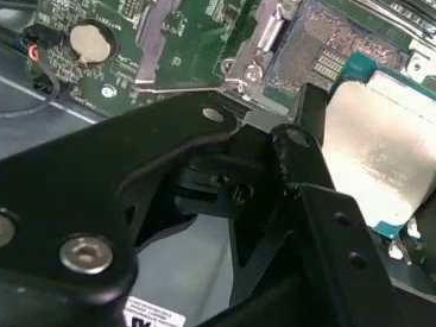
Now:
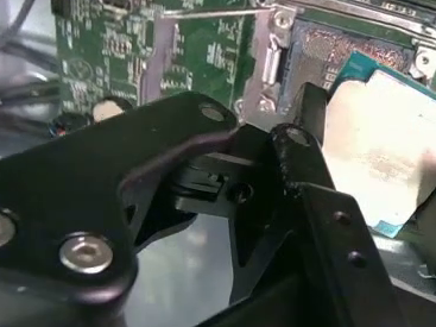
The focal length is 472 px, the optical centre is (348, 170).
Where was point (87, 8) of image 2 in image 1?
out of view
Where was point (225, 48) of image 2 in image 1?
[227, 3]
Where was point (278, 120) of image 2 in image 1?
[262, 89]
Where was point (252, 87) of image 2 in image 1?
[246, 50]
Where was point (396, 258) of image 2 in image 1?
hidden
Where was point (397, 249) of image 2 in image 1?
hidden
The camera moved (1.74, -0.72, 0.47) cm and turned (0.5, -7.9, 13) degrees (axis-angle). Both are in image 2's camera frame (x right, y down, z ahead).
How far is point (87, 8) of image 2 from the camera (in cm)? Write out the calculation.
Match in image 1: out of view, so can't triangulate
Depth by eye ≈ 22.5 cm
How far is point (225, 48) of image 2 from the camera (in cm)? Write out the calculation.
Match in image 1: (227, 3)
Lens distortion: small
With the camera's turn undone = (227, 3) rotated by (-0.5, 7.9, -13) degrees = (262, 36)
Parallax in x = 262 − 225 = 37 px
Pixels from centre = 262 − 348 = -86 px
Depth = (focal length × move right − pixels from centre × move ahead) ÷ parallax = (472 × 1.74 − (-86) × 0.47) ÷ 37 = (821.28 − (-40.42)) ÷ 37 = 861.7 ÷ 37 = 23.3 cm
